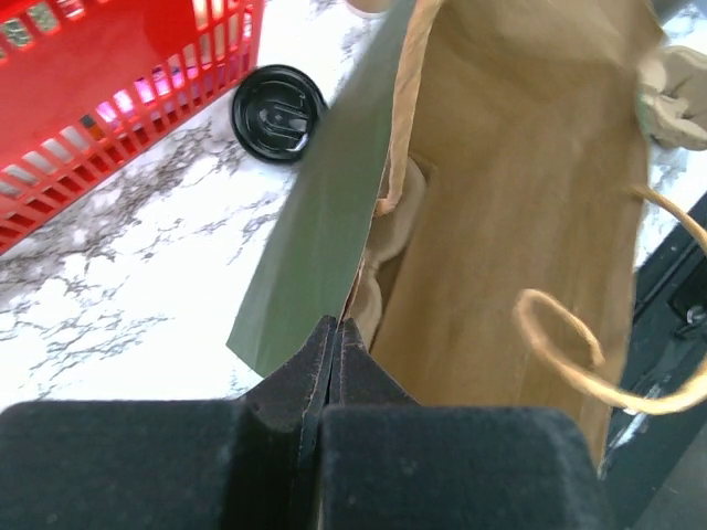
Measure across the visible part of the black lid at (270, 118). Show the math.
Physical size ≈ 9.7 cm
Opposite edges: (253, 154), (296, 70)
Apparent size = sqrt((296 - 253)^2 + (154 - 70)^2) = 94 px
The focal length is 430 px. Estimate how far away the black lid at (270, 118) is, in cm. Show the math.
Distance from the camera = focal length * physical size / apparent size = 430 * 9.7 / 94 = 44.4 cm
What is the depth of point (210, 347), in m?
0.39
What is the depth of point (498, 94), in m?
0.27
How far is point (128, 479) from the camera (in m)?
0.03
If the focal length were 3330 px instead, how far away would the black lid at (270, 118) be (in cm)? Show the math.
Distance from the camera = focal length * physical size / apparent size = 3330 * 9.7 / 94 = 343.6 cm
